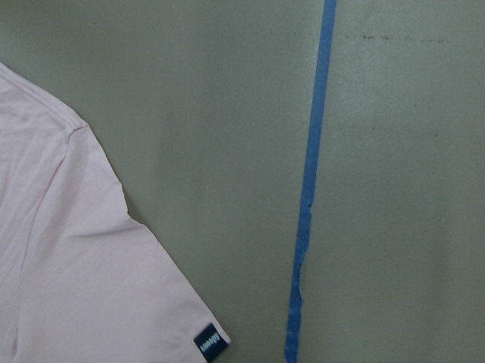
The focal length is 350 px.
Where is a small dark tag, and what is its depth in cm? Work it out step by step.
Pixel: (209, 342)
Opposite edges: (200, 351), (220, 335)
Size in pixels = sqrt((220 - 200)^2 + (351 - 335)^2) = 26 px
Physical size ≈ 2.0 cm
Depth = focal length * physical size / size in pixels = 350 * 2.0 / 26 = 26.9 cm
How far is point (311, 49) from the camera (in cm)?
30.2
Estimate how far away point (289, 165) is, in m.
0.29
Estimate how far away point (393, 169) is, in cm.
27.6
